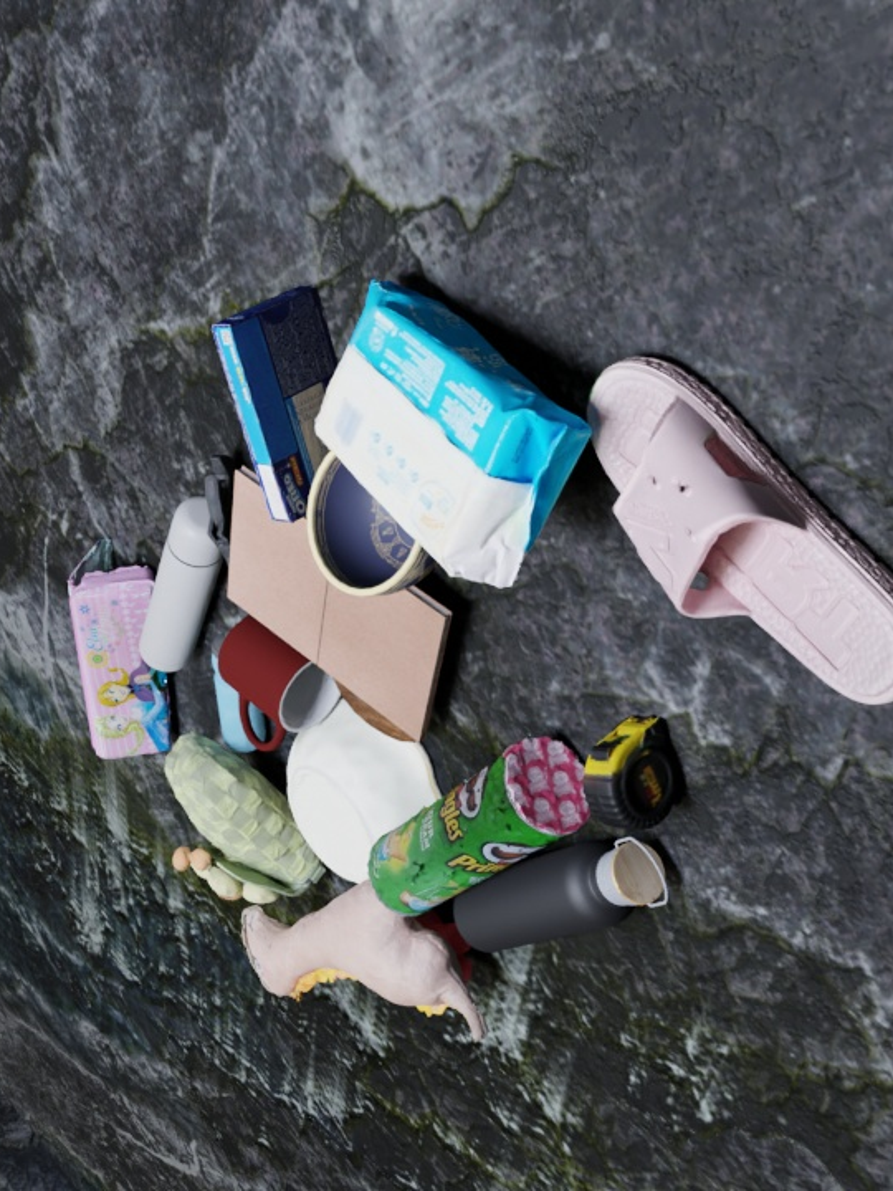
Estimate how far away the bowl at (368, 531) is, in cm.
105.0
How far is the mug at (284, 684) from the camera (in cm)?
128.0
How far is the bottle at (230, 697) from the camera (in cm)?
139.0
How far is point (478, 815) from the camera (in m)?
1.095
